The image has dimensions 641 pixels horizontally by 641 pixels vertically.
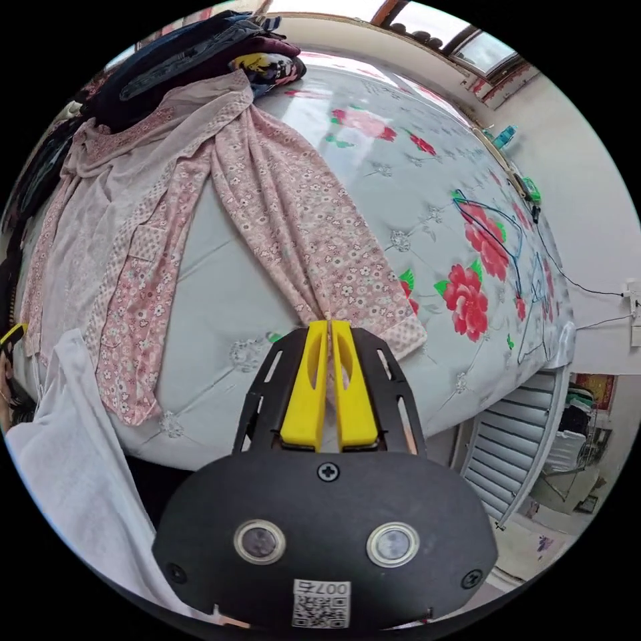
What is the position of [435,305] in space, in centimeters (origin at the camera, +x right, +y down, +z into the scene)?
(15.6, -3.0, 23.0)

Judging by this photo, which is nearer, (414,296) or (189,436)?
(189,436)

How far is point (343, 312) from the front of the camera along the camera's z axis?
193 mm

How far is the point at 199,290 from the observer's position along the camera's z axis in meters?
0.17

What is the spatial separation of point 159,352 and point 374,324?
9.00 inches

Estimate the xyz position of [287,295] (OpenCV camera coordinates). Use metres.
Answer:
(-0.033, -0.031, 0.179)

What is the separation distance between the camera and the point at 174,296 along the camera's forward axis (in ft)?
0.52

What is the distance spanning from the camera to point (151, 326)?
0.485ft

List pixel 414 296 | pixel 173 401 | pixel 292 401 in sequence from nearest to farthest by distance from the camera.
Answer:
pixel 292 401
pixel 173 401
pixel 414 296

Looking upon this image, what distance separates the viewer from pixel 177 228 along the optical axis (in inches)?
5.98

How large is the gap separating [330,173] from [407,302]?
0.629 feet

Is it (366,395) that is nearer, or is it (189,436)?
(366,395)

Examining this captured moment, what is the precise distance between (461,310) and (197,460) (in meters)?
0.41

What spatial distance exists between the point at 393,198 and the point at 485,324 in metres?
0.26

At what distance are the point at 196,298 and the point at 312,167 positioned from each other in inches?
8.49

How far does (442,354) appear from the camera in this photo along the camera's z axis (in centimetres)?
22.5

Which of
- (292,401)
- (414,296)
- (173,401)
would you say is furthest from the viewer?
(414,296)

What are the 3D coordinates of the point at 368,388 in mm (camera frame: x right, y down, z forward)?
(20, 26, 75)

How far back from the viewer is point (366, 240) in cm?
19.8

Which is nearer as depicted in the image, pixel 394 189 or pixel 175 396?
pixel 175 396

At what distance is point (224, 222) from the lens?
175 mm

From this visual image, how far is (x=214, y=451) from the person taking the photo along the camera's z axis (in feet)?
0.51

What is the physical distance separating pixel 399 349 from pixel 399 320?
0.03 meters
